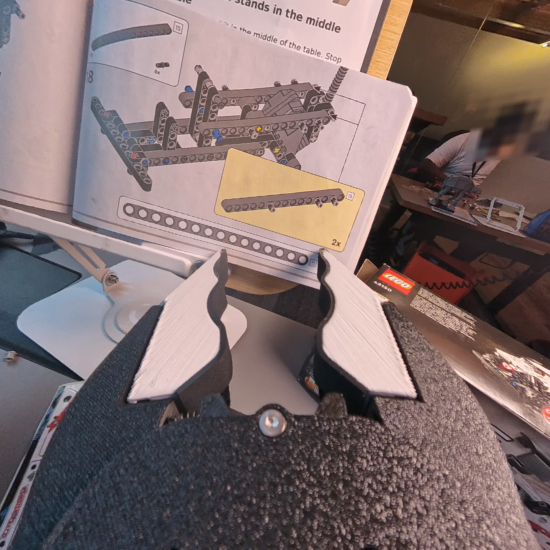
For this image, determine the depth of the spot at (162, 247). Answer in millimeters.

Depth: 147 millimeters.

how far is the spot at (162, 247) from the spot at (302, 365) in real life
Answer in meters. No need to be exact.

Around 0.23 meters.

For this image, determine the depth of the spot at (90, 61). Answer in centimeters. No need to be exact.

13 centimeters or so.

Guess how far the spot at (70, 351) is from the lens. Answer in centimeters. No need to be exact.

Roughly 24 centimeters.

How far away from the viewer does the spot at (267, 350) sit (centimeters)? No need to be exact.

Its depth is about 30 centimeters.

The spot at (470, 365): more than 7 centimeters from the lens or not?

yep

